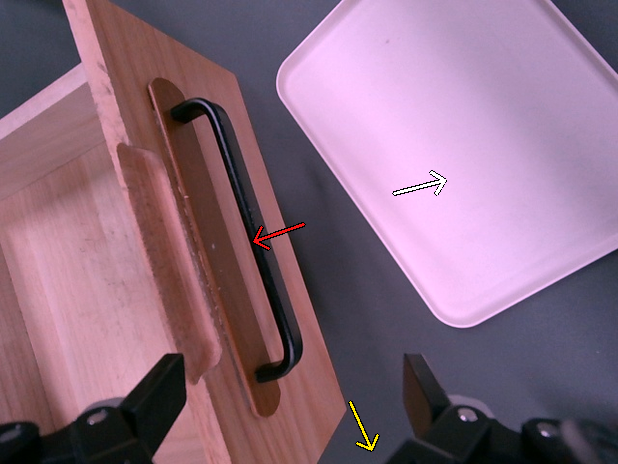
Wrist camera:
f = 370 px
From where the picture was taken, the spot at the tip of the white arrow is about 16.2 in away.
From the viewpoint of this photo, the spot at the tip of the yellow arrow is 18.6 in away.
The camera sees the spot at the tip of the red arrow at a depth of 7.8 in.
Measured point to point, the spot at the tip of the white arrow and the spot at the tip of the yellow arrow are 13.7 in apart.
